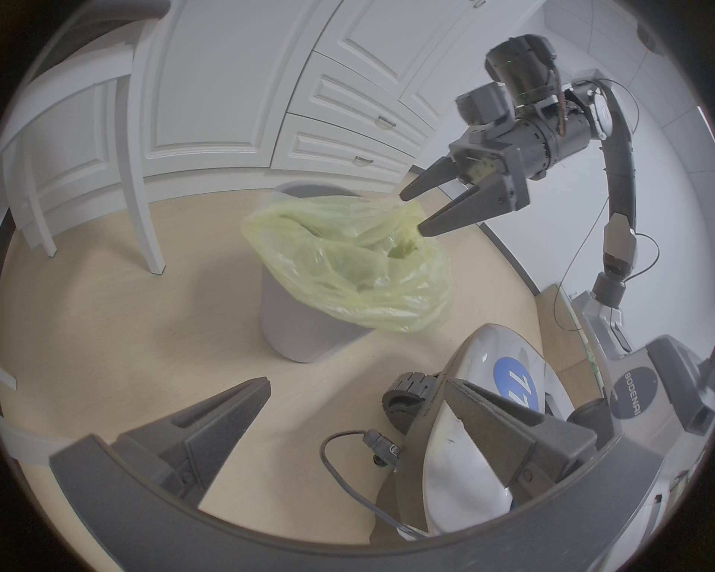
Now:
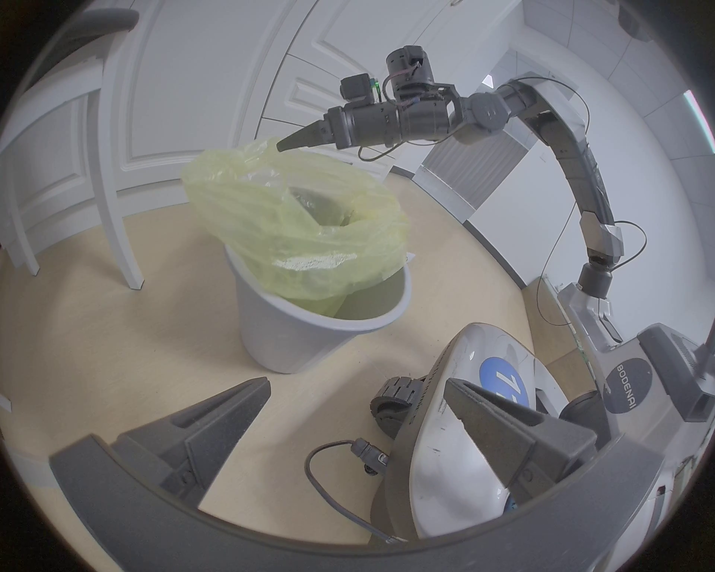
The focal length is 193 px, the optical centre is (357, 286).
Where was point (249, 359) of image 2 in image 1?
[267, 347]
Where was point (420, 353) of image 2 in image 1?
[432, 351]
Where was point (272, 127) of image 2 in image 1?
[296, 122]
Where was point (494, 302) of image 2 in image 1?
[507, 306]
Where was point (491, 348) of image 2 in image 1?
[505, 350]
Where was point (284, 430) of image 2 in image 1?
[297, 418]
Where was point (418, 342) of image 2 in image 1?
[431, 341]
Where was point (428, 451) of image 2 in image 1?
[442, 442]
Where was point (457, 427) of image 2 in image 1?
hidden
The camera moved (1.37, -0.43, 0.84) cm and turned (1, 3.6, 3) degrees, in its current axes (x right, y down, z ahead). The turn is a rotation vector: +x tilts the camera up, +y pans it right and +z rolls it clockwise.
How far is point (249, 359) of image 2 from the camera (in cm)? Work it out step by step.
Match in image 1: (267, 347)
Lens distortion: too large to triangulate
Depth by eye ≈ 30.2 cm
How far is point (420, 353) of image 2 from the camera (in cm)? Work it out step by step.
Match in image 1: (432, 351)
Lens distortion: small
With the camera's turn undone = (432, 351) rotated by (-1, -3.6, -3) degrees = (422, 350)
Parallax in y = 350 - 353 = -3 px, too small to triangulate
Depth by eye ≈ 51.6 cm
